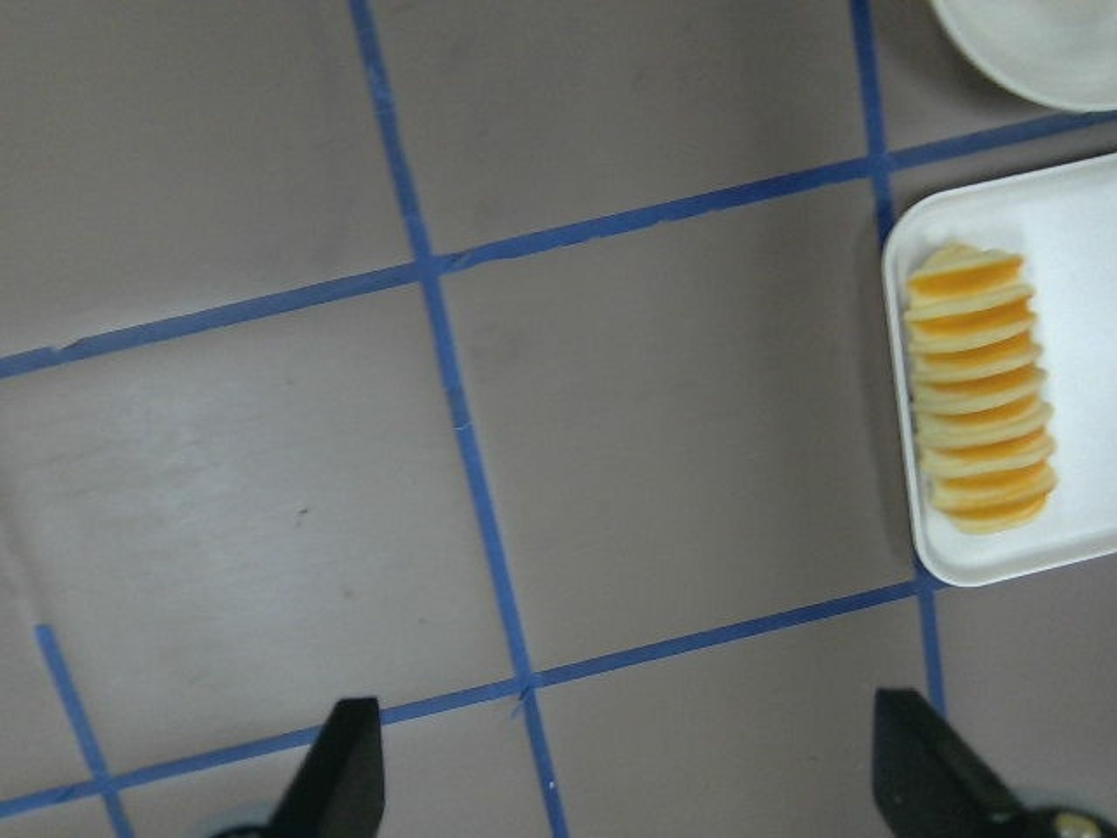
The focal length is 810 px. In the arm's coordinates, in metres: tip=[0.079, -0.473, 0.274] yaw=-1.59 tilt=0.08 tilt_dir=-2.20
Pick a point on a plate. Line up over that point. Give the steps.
Plate: pixel (1053, 217)
Spot straight below the gripper: (550, 444)
Error right in the picture: about 0.271 m
Error up in the picture: about 0.116 m
Picture right, in the arm's axes = (cos(yaw), sin(yaw)) = (cos(-1.59), sin(-1.59)) = (-0.019, -1.000)
Picture up, in the arm's axes = (-sin(yaw), cos(yaw)) = (1.000, -0.019)
Move = error right * picture right + error up * picture up = 0.271 * (-0.019, -1.000) + 0.116 * (1.000, -0.019) = (0.111, -0.273) m
New position = tip + move = (0.079, -0.473) + (0.111, -0.273) = (0.190, -0.746) m
Length of the move = sqrt(0.111^2 + (-0.273)^2) = 0.295 m
Lined up before moving (within 0.02 m)? 0.295 >= 0.02, so no
